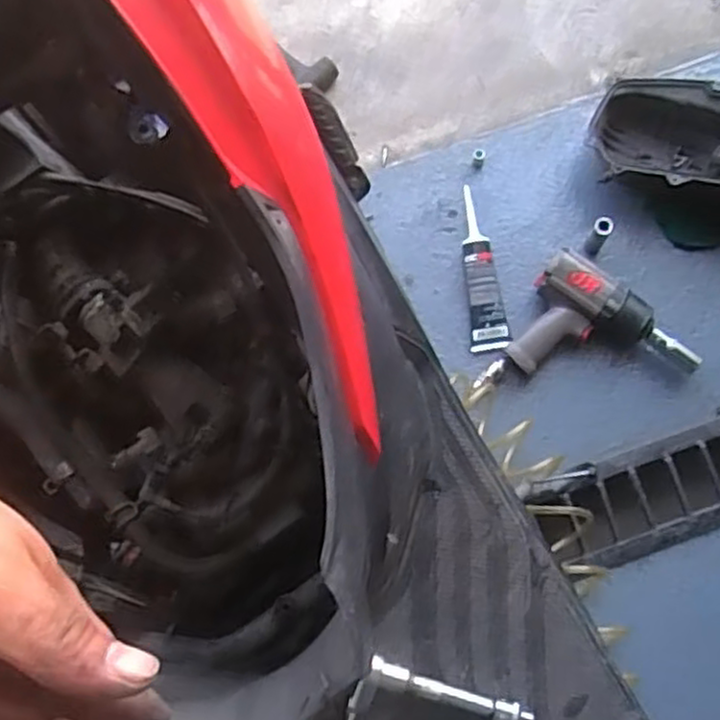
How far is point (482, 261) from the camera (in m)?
1.04
